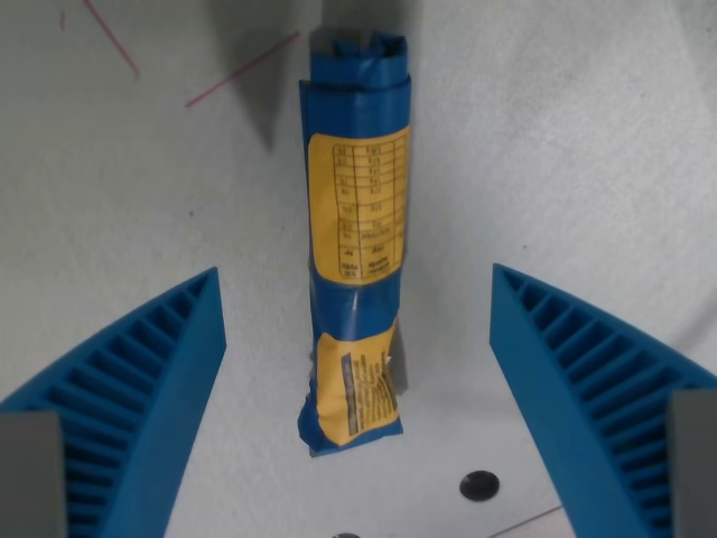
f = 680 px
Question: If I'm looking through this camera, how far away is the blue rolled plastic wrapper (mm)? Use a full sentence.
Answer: The blue rolled plastic wrapper has a depth from the camera of 196 mm.

